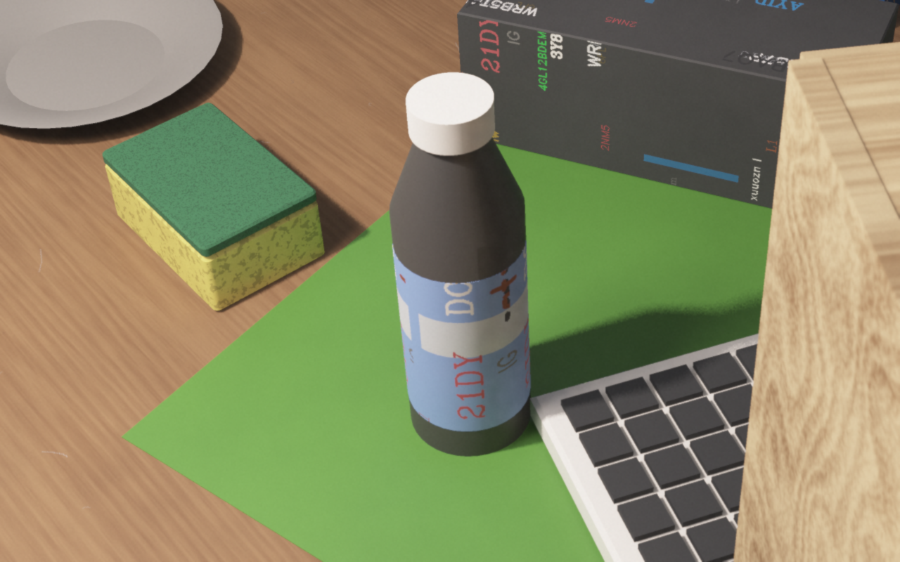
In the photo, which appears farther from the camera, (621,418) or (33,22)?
(33,22)

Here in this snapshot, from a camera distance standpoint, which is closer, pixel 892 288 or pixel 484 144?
pixel 892 288

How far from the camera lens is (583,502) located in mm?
584

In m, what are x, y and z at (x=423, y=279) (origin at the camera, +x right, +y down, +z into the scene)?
(-0.009, 0.000, 0.559)

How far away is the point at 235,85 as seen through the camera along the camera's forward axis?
818 mm

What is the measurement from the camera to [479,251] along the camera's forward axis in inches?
21.55

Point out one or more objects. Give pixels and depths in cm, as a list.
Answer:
- sponge [214, 204]: 68.4 cm
- box [657, 80]: 70.0 cm

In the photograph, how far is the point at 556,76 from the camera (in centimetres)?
72.3

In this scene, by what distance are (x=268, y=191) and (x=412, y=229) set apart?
157 millimetres

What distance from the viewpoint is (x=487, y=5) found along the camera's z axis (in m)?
0.726

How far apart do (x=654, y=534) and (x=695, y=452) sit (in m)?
0.042

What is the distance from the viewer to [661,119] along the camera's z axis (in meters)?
0.713

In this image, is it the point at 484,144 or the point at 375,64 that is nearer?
the point at 484,144

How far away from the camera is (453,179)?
535 millimetres

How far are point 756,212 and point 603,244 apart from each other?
0.243 feet

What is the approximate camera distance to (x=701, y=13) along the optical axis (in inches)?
28.03

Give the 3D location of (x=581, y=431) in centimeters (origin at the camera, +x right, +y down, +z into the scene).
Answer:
(5.1, 5.9, 60.7)

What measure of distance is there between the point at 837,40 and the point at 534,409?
22.1 centimetres
